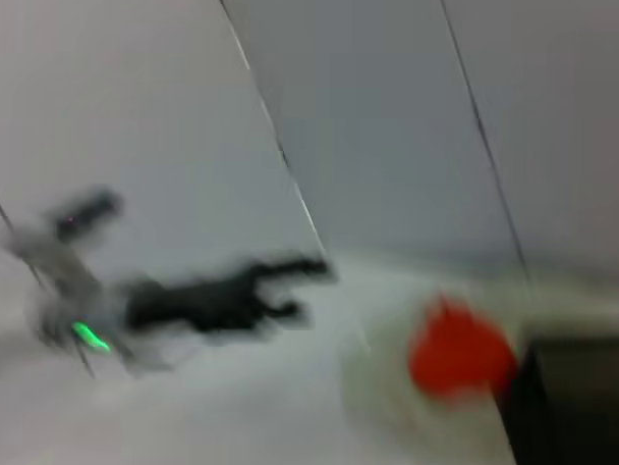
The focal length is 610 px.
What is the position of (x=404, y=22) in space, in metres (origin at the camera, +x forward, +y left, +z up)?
(0.682, -0.105, 0.231)

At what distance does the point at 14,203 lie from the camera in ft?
2.64

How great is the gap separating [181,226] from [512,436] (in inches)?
26.11

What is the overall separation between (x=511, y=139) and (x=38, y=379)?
2.242 feet

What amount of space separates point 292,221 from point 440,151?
13.78 inches

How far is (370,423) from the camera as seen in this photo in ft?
1.81

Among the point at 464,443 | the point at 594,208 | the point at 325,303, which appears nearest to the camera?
the point at 464,443

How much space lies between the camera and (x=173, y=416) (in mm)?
714

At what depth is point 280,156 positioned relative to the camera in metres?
1.00

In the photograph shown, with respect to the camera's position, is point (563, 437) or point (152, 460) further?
point (152, 460)

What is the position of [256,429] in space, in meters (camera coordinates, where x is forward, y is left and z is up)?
(0.617, 0.053, -0.196)

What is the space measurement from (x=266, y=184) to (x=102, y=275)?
0.28m

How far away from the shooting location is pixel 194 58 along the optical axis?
3.032 feet

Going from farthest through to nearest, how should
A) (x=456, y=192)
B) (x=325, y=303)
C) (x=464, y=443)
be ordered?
(x=325, y=303) > (x=456, y=192) > (x=464, y=443)

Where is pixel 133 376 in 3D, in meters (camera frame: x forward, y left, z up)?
(0.883, 0.248, -0.204)

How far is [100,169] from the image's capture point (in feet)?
2.81

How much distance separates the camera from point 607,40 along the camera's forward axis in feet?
1.69

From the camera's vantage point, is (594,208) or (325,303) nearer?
(594,208)

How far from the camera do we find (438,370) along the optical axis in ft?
1.69

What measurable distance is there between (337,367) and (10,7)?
0.61m

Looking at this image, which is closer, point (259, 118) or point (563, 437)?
point (563, 437)

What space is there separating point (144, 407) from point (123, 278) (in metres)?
0.19

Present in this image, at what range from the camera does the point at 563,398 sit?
33.9cm
